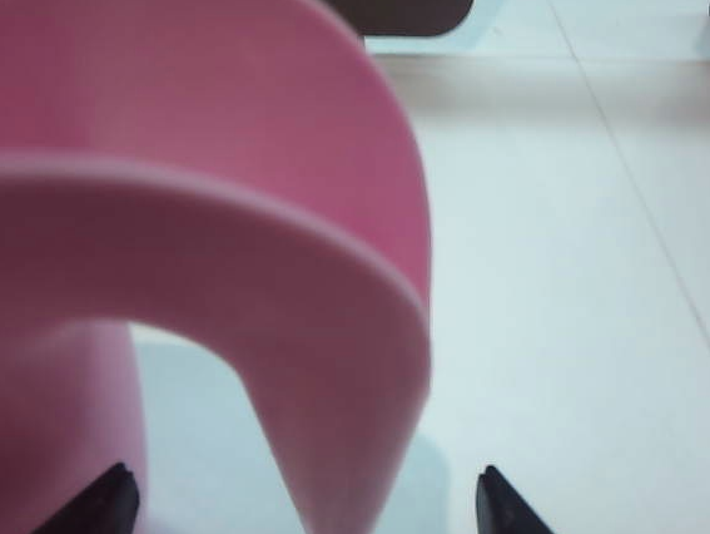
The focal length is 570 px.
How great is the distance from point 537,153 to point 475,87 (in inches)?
4.02

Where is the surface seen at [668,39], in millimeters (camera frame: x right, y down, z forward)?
(296, -215, 536)

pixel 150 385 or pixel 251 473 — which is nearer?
pixel 251 473

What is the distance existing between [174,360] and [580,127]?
0.335m

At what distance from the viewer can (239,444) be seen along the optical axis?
252mm

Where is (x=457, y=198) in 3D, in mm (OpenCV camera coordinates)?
(67, -45, 372)

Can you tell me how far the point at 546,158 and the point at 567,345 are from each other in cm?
16.6

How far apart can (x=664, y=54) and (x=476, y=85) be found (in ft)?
0.615

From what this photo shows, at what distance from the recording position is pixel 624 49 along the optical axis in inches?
20.55

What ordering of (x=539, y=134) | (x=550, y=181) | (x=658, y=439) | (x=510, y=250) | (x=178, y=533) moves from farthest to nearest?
1. (x=539, y=134)
2. (x=550, y=181)
3. (x=510, y=250)
4. (x=658, y=439)
5. (x=178, y=533)

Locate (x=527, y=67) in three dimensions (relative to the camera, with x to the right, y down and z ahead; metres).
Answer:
(0.152, -0.175, 0.499)

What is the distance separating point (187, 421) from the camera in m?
0.260

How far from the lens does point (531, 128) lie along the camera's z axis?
1.410 feet

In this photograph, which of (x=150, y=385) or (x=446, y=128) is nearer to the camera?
(x=150, y=385)

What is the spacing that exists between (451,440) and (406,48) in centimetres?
39.2

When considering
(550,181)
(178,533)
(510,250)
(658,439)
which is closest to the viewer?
(178,533)

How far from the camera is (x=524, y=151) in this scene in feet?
1.344

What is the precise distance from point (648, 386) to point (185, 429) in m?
0.216

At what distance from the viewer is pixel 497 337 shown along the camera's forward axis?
0.292m

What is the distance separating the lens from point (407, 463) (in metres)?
0.245

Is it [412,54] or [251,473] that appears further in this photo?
[412,54]

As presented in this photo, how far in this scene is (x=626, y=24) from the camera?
56.3cm

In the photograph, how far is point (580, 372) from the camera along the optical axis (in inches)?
10.90
